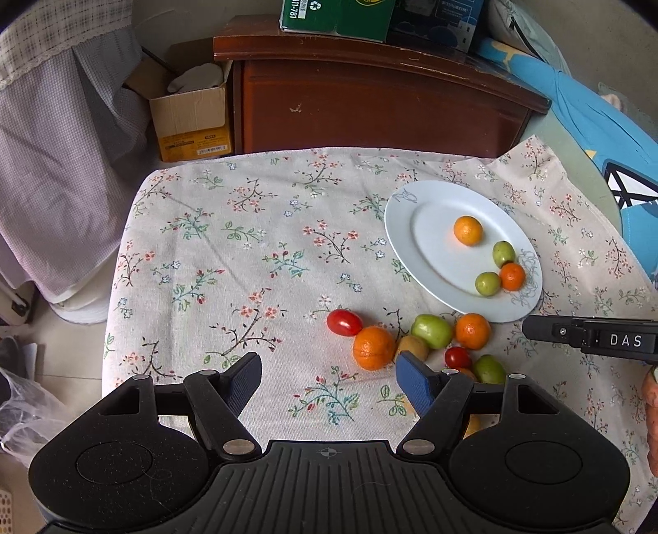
**Which is farther away in this picture, the green fruit or the floral tablecloth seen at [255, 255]?**
The farther one is the floral tablecloth.

**will need to grip the green fruit, how wide is it
I need it in millimetres.**
I'd say 24 millimeters.

